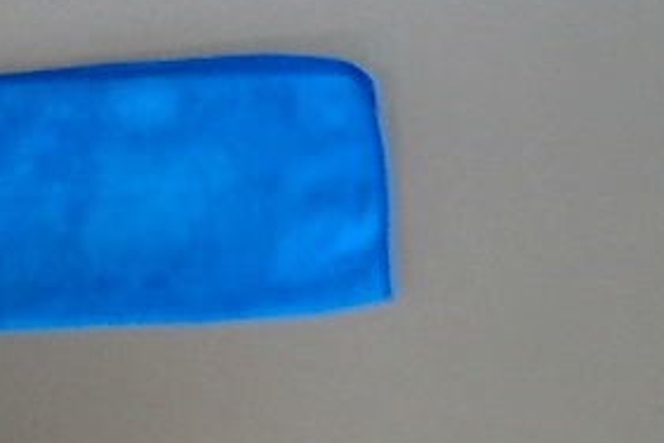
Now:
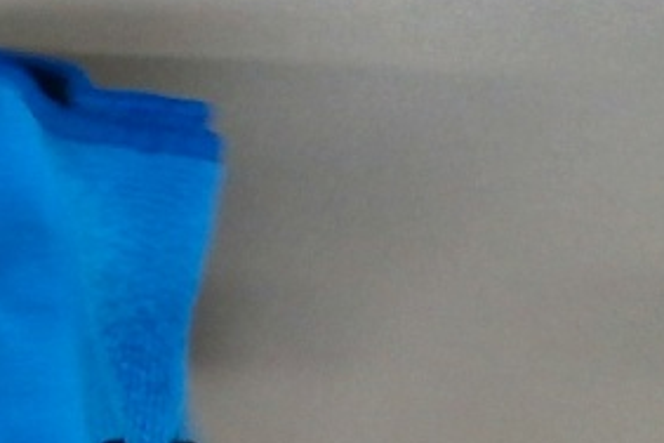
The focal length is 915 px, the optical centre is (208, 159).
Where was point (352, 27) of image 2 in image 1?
[236, 17]
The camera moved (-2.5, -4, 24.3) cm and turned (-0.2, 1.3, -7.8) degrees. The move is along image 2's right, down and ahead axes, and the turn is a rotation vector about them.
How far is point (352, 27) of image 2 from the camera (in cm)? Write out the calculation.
In image 1: (236, 17)
Lens distortion: small
With the camera's turn undone = (236, 17) rotated by (0.2, -1.3, 7.8) degrees = (235, 18)
Shift in x = 235 - 352 = -117 px
Pixels from centre = 235 - 208 = 27 px
Depth = (focal length * move right - pixels from centre * move ahead) / shift = (915 * (-2.5) - 27 * 24.3) / (-117) = (-2287.5 - 656.1) / (-117) = -2943.6 / (-117) = 25.2 cm
